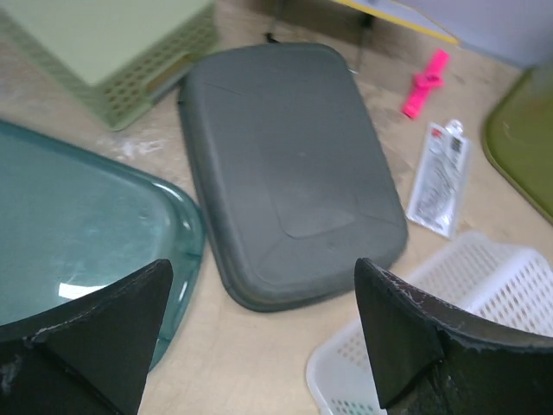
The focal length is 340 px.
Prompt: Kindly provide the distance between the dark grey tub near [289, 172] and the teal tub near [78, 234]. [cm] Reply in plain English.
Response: approx 25.8 cm

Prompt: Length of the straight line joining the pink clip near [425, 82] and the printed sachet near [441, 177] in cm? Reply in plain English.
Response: It comes to 16.1 cm.

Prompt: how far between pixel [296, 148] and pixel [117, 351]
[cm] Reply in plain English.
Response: Just about 33.8 cm.

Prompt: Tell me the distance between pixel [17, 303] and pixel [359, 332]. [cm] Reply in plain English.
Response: ~39.8 cm

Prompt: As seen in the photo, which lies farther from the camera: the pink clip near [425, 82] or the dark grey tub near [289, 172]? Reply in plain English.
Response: I think the pink clip.

